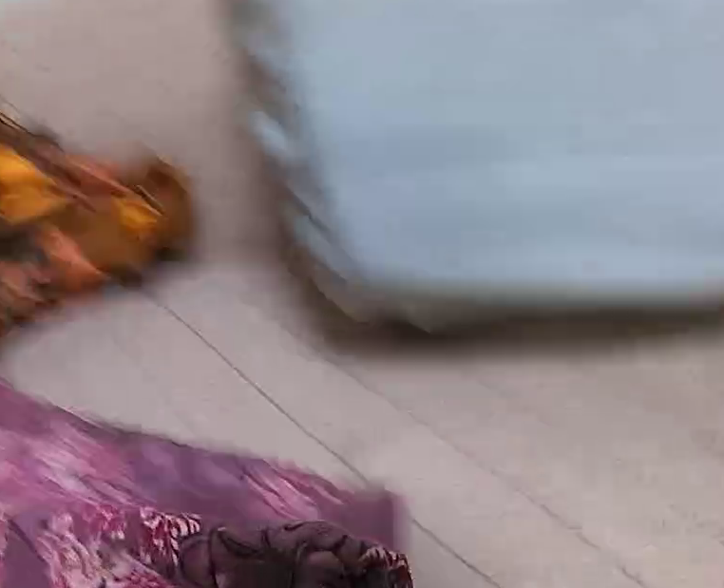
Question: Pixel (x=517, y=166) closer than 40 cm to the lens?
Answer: Yes.

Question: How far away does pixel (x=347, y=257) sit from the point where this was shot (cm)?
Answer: 20.4 cm or so.

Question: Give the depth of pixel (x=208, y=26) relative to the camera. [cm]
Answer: Pixel (x=208, y=26) sits about 34.4 cm away.

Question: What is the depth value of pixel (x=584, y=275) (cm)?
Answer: 20.2 cm or so.

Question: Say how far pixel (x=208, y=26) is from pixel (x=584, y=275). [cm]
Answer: About 27.9 cm.

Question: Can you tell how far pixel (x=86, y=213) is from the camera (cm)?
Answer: I'd say 33.8 cm.

